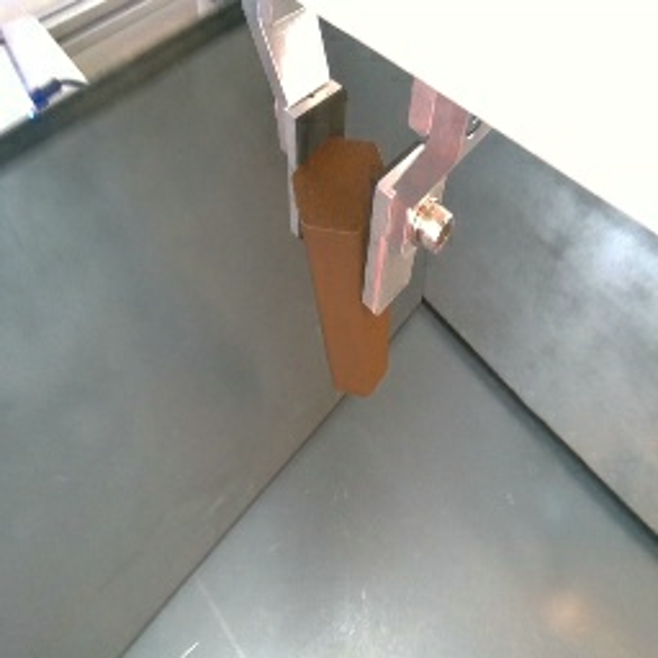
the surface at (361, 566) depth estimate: 284 millimetres
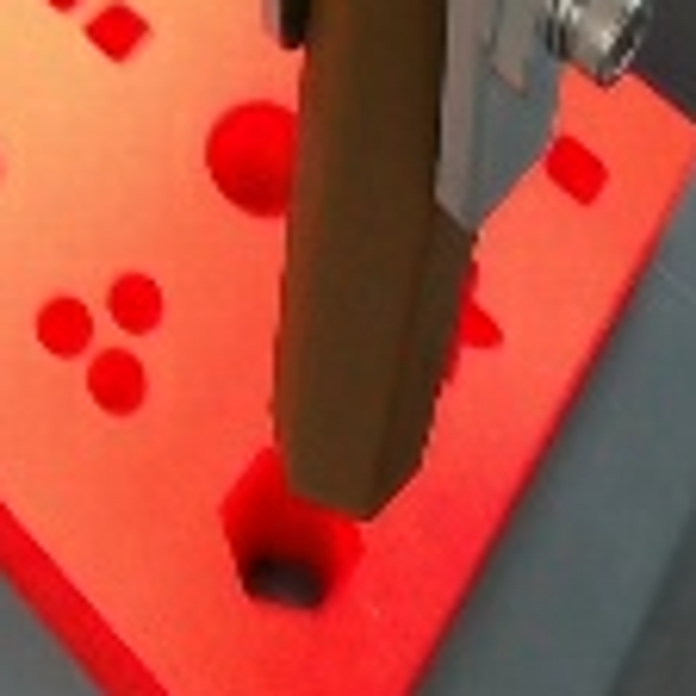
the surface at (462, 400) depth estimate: 280 millimetres
